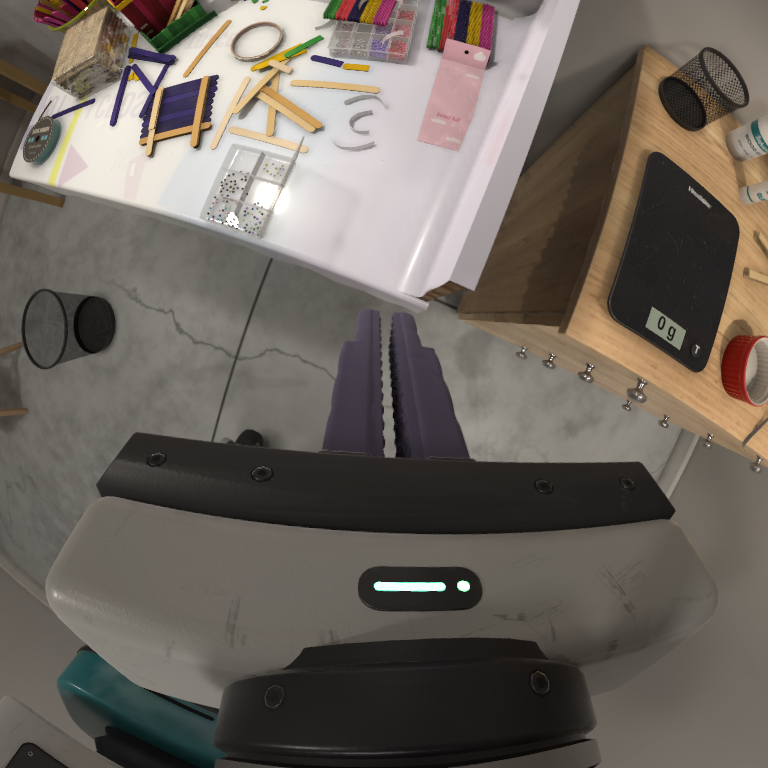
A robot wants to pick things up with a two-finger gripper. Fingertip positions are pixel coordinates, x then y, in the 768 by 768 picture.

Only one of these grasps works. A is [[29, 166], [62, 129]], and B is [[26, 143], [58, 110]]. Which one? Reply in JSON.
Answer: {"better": "A", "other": "slips"}

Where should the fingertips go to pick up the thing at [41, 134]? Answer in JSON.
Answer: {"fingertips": [[31, 167], [61, 123]]}

